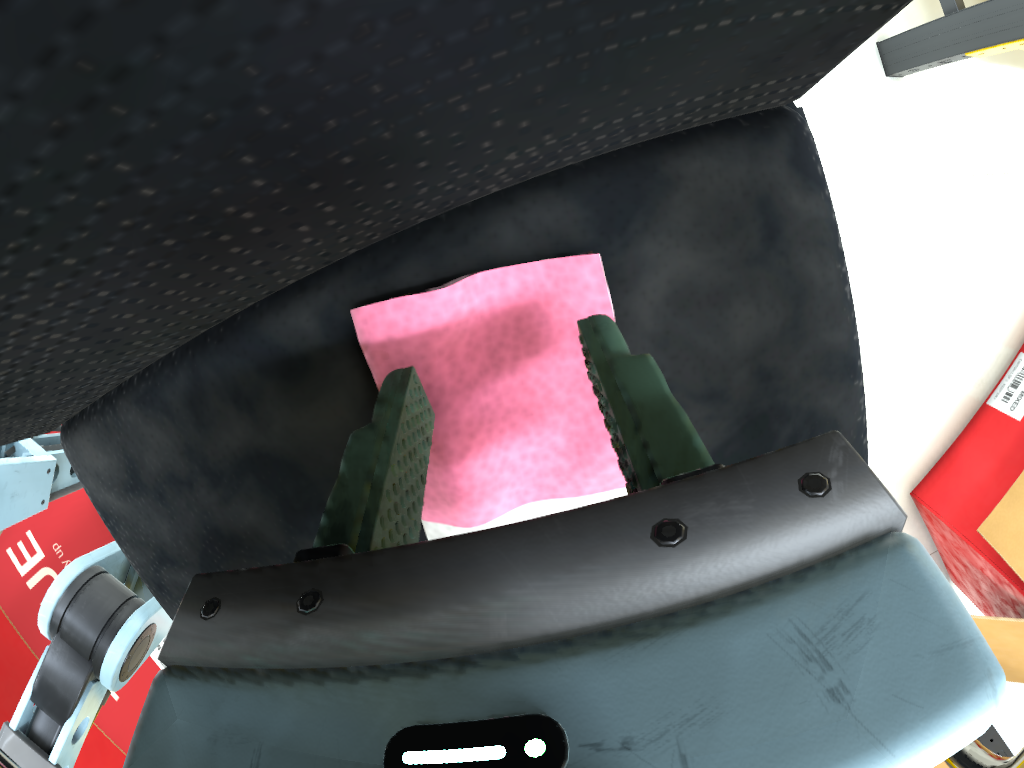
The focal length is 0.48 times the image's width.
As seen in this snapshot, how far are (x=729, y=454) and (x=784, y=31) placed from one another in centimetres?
17.3

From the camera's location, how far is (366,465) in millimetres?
110

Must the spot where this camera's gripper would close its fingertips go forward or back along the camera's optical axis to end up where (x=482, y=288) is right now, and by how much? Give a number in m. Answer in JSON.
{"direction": "forward", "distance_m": 0.023}

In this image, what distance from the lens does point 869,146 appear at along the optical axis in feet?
1.827

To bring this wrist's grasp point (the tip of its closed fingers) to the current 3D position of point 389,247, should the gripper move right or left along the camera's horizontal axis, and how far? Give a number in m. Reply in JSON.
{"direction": "left", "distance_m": 0.046}

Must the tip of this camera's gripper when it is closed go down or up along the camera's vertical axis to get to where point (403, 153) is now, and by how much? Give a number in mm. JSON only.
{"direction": "up", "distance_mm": 52}

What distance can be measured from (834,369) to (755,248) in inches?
2.81

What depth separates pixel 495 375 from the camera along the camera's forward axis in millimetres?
189

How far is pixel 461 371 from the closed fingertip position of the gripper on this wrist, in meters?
0.035

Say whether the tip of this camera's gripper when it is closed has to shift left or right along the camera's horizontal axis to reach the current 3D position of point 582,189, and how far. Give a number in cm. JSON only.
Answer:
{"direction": "right", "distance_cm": 3.0}

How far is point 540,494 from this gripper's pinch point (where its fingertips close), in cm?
7.5

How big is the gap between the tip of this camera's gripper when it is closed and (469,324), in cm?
3.3

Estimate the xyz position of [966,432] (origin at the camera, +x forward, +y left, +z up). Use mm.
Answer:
(686, -900, -96)

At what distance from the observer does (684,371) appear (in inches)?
7.79

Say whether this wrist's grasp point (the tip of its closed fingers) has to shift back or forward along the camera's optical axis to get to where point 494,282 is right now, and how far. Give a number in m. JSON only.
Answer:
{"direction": "forward", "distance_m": 0.024}

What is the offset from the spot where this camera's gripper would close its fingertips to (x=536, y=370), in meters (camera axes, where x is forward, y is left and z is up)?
(0.036, -0.012, 0.001)

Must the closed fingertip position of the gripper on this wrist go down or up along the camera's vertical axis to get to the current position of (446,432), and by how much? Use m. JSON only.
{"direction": "down", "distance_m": 0.023}

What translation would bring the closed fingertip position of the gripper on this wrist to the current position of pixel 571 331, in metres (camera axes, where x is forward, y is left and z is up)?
(0.031, -0.025, 0.015)

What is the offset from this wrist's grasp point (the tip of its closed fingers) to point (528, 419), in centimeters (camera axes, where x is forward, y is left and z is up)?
(4.2, -0.9, -1.8)

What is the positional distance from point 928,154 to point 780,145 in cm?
74.6
